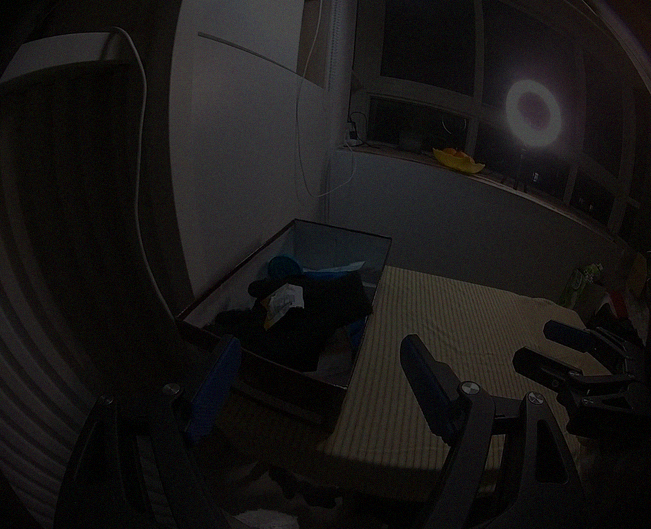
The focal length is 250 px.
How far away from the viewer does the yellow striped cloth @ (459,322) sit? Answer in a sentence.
The yellow striped cloth @ (459,322) appears at a camera distance of 38.4 centimeters.

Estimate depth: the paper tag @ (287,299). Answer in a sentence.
Looking through the camera, the paper tag @ (287,299) is about 26.0 centimeters away.

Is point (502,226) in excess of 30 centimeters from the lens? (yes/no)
yes

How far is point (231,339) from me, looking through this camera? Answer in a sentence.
The distance from the camera to point (231,339) is 10.4 centimeters.

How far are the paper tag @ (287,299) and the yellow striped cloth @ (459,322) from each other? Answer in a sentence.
The vector from the paper tag @ (287,299) to the yellow striped cloth @ (459,322) has a length of 31.0 centimeters.

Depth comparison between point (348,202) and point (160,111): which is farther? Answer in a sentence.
Between point (160,111) and point (348,202), the one that lies farther from the camera is point (348,202).

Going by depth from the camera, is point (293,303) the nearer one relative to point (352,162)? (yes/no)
yes

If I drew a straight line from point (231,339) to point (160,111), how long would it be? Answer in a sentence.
Measured in 3D, the distance from point (231,339) to point (160,111) is 21.3 centimeters.

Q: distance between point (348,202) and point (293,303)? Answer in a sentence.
A straight line from point (348,202) to point (293,303) would be 65.1 centimeters long.

